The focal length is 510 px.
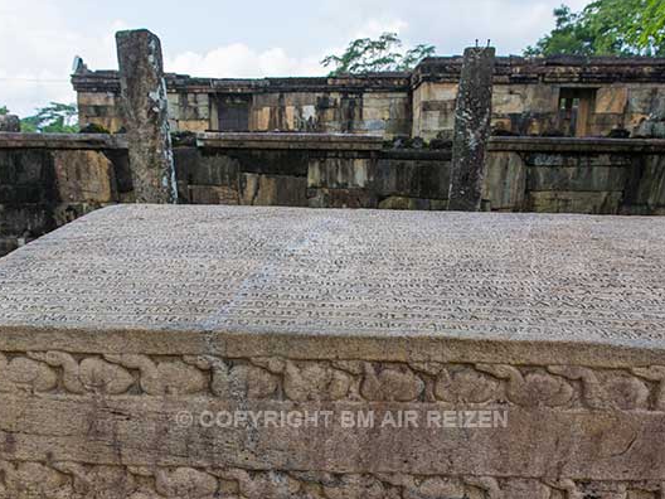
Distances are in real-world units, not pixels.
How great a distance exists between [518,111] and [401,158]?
5.18m

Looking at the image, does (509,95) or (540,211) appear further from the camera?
(509,95)

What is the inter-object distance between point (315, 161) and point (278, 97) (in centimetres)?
653

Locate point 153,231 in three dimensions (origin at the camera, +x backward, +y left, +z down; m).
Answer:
(-2.45, 0.87, -0.09)

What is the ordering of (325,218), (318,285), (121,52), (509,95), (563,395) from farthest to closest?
(509,95) > (121,52) > (325,218) > (318,285) > (563,395)

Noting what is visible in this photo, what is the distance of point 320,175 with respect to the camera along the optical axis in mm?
5651

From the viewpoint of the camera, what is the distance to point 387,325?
1526 mm

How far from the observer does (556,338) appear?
1.47 m

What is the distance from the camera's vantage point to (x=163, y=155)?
485 cm

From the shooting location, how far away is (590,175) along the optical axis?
18.8 ft

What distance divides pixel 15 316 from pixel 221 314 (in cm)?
62

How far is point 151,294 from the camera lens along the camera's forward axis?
5.64ft

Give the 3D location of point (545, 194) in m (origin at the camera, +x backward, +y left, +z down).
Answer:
(-5.80, -2.42, -0.62)

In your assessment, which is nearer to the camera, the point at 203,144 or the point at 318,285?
the point at 318,285

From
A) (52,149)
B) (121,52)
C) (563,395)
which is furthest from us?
(52,149)

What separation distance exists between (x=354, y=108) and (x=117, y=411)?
34.0 ft

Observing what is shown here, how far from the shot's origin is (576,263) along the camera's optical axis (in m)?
2.05

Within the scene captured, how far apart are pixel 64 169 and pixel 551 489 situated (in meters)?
5.77

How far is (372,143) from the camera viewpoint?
5.49 meters

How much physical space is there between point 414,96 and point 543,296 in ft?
30.7

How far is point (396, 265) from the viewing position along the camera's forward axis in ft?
6.67

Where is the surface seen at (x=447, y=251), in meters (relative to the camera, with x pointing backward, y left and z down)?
(-2.21, -0.50, 0.01)

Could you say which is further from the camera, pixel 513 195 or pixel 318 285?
pixel 513 195
